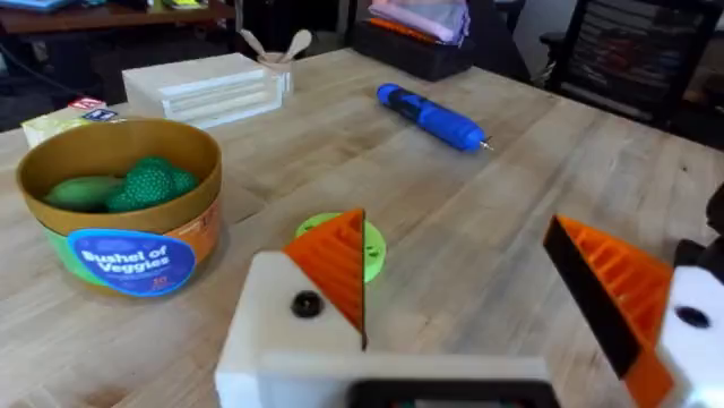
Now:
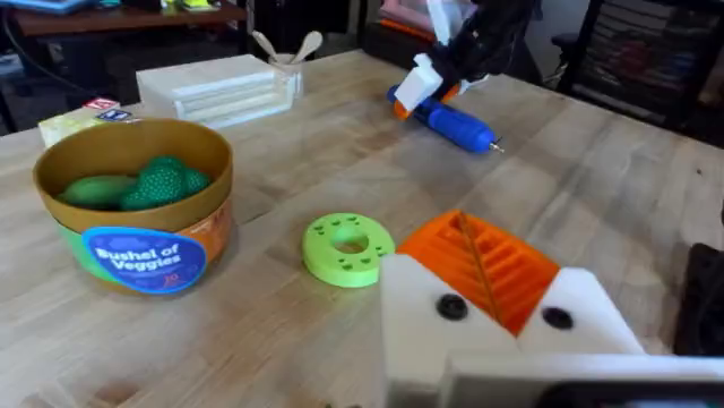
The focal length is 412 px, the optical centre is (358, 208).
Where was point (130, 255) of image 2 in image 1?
[117, 257]
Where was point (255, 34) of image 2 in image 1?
[243, 32]
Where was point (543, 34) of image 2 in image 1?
[531, 33]
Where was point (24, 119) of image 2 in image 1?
[7, 119]
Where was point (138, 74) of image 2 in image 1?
[124, 73]
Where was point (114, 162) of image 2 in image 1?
[100, 163]
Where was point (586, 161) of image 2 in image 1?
[574, 158]
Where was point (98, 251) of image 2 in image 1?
[85, 253]
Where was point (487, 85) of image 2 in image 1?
[475, 83]
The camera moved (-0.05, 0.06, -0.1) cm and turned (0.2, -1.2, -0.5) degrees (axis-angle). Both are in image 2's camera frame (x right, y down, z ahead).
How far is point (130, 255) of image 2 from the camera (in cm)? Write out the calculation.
Same point in image 1: (117, 257)
Lens distortion: small
Corrected for the turn = (117, 257) rotated by (-0.2, 1.2, 0.5) degrees = (128, 256)
Shift in x = 128 − 130 = -2 px, too small to triangulate
Estimated depth ≈ 29.2 cm
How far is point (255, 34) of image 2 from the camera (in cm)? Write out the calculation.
Same point in image 1: (243, 32)
Lens distortion: small
Corrected for the turn = (243, 32) rotated by (-0.2, 1.2, 0.5) degrees = (254, 34)
Shift in x = 254 − 255 = -1 px, too small to triangulate
Estimated depth ≈ 62.9 cm
